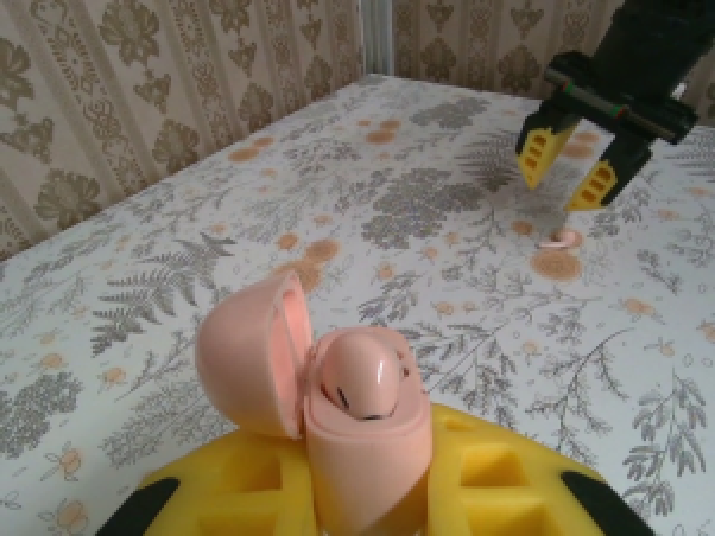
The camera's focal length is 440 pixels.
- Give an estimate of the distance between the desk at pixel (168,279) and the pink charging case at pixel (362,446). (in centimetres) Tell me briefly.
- Roughly 37.2cm.
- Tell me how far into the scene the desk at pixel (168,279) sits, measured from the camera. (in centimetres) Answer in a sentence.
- Its depth is about 38.9cm.
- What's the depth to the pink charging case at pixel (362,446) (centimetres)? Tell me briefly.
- Looks like 6.0cm.
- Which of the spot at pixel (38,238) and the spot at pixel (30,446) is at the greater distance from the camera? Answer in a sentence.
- The spot at pixel (38,238) is further away.
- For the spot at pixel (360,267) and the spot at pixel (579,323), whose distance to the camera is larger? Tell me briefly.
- The spot at pixel (360,267), I'd say.
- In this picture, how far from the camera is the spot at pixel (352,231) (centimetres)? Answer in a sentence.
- I'd say 42.2cm.
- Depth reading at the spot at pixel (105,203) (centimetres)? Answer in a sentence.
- That's 50.4cm.
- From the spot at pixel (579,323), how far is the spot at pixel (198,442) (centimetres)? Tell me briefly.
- Looks like 27.2cm.
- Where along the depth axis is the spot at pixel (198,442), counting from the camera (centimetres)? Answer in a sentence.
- I'd estimate 26.7cm.
